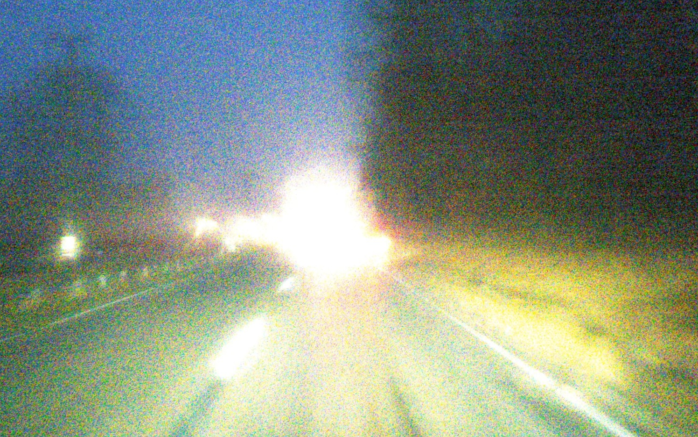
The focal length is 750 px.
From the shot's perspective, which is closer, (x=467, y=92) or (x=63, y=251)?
(x=63, y=251)

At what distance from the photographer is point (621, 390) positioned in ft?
23.5

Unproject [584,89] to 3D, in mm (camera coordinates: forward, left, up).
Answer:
(20790, -6495, 3379)

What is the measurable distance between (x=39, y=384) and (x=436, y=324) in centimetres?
675

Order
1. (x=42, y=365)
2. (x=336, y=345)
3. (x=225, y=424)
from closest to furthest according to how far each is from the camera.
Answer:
(x=225, y=424) → (x=42, y=365) → (x=336, y=345)

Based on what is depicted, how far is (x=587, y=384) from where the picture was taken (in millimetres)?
7803

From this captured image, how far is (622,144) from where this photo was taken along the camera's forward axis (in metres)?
18.5

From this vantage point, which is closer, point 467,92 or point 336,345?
point 336,345

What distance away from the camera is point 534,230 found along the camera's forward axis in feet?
83.8

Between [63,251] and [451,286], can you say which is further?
[63,251]

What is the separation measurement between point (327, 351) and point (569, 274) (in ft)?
27.7

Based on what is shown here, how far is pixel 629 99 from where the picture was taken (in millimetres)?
18231

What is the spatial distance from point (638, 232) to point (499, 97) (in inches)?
566

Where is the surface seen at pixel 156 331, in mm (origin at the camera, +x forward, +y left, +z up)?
(11452, 2934, -1638)

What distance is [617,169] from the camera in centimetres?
1823

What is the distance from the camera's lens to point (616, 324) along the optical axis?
10.9 meters

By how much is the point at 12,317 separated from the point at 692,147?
13.1 m

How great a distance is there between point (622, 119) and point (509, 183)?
444 inches

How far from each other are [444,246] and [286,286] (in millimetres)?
14454

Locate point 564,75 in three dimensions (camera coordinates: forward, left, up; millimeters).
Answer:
(25404, -7250, 4585)

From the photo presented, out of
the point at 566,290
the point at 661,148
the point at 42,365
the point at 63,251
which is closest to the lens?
the point at 42,365

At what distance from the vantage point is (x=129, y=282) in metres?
21.5

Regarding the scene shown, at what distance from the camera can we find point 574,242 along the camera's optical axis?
67.2ft
